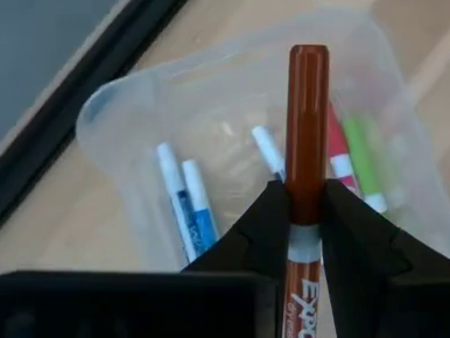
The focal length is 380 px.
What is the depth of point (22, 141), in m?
0.236
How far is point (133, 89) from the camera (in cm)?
26.0
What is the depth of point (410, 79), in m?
0.236
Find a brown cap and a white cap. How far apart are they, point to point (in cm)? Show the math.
Brown cap: pixel (303, 149), depth ~ 9.3 cm
White cap: pixel (267, 147), depth ~ 23.1 cm
Offset in the image plane ~ 0.8 cm
Depth offset = 23.1 - 9.3 = 13.8 cm
Distance = sqrt(offset in the image plane**2 + depth offset**2) = sqrt(0.8**2 + 13.8**2) = 13.8 cm
